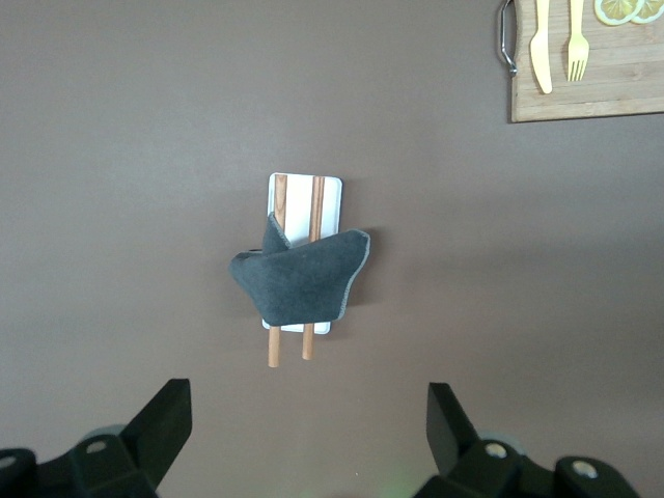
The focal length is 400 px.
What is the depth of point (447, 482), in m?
0.093
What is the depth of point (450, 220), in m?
0.594
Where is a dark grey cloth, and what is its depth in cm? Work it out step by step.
Position in the image: (301, 284)
Edges: (231, 262), (350, 284)
Size in pixels = sqrt((350 - 231)**2 + (284 - 262)**2) = 121 px
Physical size ~ 15.5 cm
Distance from the camera = focal length * physical size / size in pixels = 400 * 15.5 / 121 = 51.2 cm
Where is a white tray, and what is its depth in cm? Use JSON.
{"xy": [301, 184], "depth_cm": 55.7}
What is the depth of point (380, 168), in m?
0.584
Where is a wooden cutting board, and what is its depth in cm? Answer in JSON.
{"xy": [624, 78], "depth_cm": 54.1}
